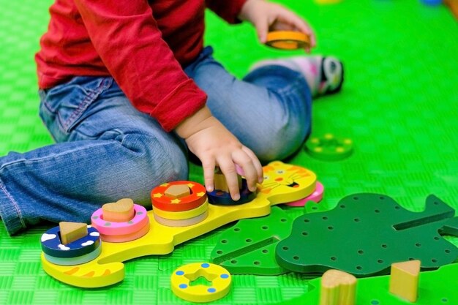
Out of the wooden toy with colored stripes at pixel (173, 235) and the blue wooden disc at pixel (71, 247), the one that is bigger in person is the wooden toy with colored stripes.
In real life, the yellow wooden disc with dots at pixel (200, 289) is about fifty-three millimetres long.
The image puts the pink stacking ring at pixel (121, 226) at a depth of nine hundred eighty-three millimetres.
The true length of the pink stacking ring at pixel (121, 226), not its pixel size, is fifty-two millimetres.
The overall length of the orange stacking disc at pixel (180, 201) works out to fifty-two millimetres.
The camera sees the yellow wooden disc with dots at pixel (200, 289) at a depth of nine hundred thirty-two millimetres.
